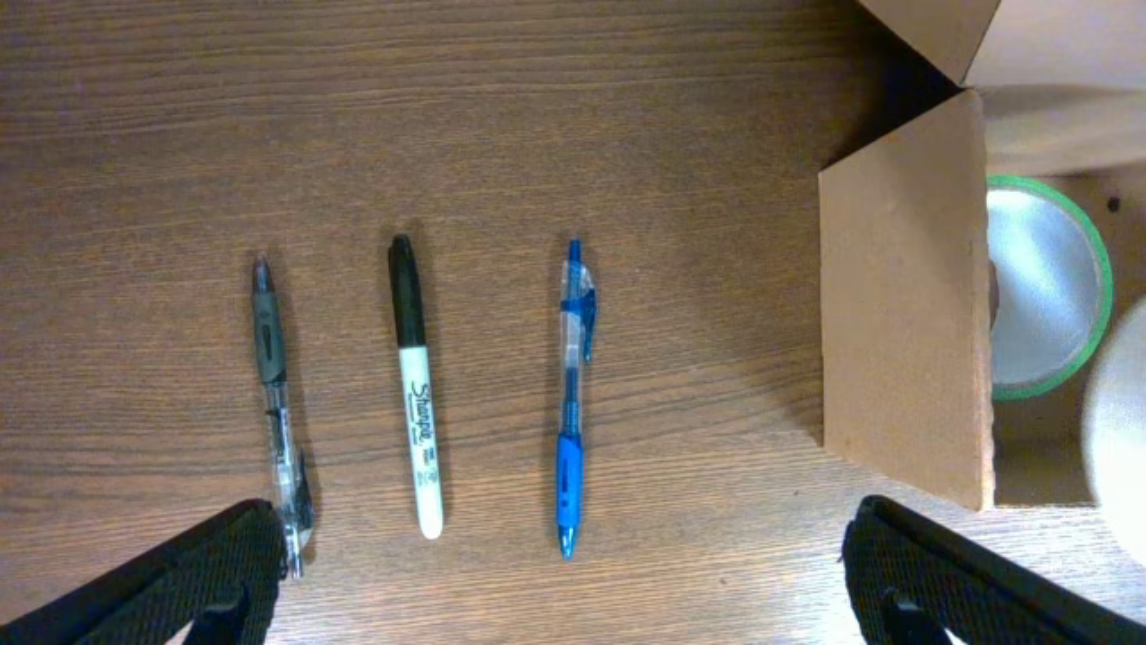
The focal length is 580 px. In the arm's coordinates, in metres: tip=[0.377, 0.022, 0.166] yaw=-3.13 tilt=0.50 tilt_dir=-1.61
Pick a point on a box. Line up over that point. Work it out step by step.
Box: pixel (1044, 52)
Going straight down, the gripper lands at: (561, 413)
Error right in the picture ≈ 0.148 m
Error up in the picture ≈ 0.122 m
Picture right, in the arm's axes = (cos(yaw), sin(yaw)) = (cos(-3.13), sin(-3.13)) = (-1.000, -0.012)
Picture up, in the arm's axes = (-sin(yaw), cos(yaw)) = (0.012, -1.000)
Move = error right · picture right + error up · picture up = 0.148 · (-1.000, -0.012) + 0.122 · (0.012, -1.000) = (-0.147, -0.124) m
New position = tip + move = (0.377, 0.022) + (-0.147, -0.124) = (0.230, -0.102) m
Length of the move = √((-0.147)² + (-0.124)²) = 0.192 m
Lined up before the move (within 0.02 m)? 0.192 ≥ 0.02, so no
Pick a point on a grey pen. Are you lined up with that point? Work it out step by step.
Grey pen: pixel (289, 468)
Going straight down, the gripper lands at: (561, 413)
Error right in the picture ≈ -0.122 m
Error up in the picture ≈ -0.026 m
Picture right, in the arm's axes = (cos(yaw), sin(yaw)) = (cos(-3.13), sin(-3.13)) = (-1.000, -0.012)
Picture up, in the arm's axes = (-sin(yaw), cos(yaw)) = (0.012, -1.000)
Move = error right · picture right + error up · picture up = -0.122 · (-1.000, -0.012) + (-0.026) · (0.012, -1.000) = (0.122, 0.027) m
New position = tip + move = (0.377, 0.022) + (0.122, 0.027) = (0.499, 0.049) m
Length of the move = √(0.122² + 0.027²) = 0.125 m
Lined up (within 0.02 m)? 0.125 ≥ 0.02, so no
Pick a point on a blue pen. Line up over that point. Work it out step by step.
Blue pen: pixel (579, 294)
Going straight down, the gripper lands at: (561, 413)
Error right in the picture ≈ 0.008 m
Error up in the picture ≈ 0.054 m
Picture right, in the arm's axes = (cos(yaw), sin(yaw)) = (cos(-3.13), sin(-3.13)) = (-1.000, -0.012)
Picture up, in the arm's axes = (-sin(yaw), cos(yaw)) = (0.012, -1.000)
Move = error right · picture right + error up · picture up = 0.008 · (-1.000, -0.012) + 0.054 · (0.012, -1.000) = (-0.007, -0.054) m
New position = tip + move = (0.377, 0.022) + (-0.007, -0.054) = (0.370, -0.032) m
Length of the move = √((-0.007)² + (-0.054)²) = 0.054 m
Lined up before the move (within 0.02 m)? 0.054 ≥ 0.02, so no
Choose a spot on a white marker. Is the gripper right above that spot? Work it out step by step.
White marker: pixel (403, 271)
Going straight down, the gripper lands at: (561, 413)
Error right in the picture ≈ -0.071 m
Error up in the picture ≈ 0.063 m
Picture right, in the arm's axes = (cos(yaw), sin(yaw)) = (cos(-3.13), sin(-3.13)) = (-1.000, -0.012)
Picture up, in the arm's axes = (-sin(yaw), cos(yaw)) = (0.012, -1.000)
Move = error right · picture right + error up · picture up = -0.071 · (-1.000, -0.012) + 0.063 · (0.012, -1.000) = (0.072, -0.062) m
New position = tip + move = (0.377, 0.022) + (0.072, -0.062) = (0.449, -0.040) m
Length of the move = √(0.072² + (-0.062)²) = 0.095 m
Lined up (within 0.02 m)? 0.095 ≥ 0.02, so no
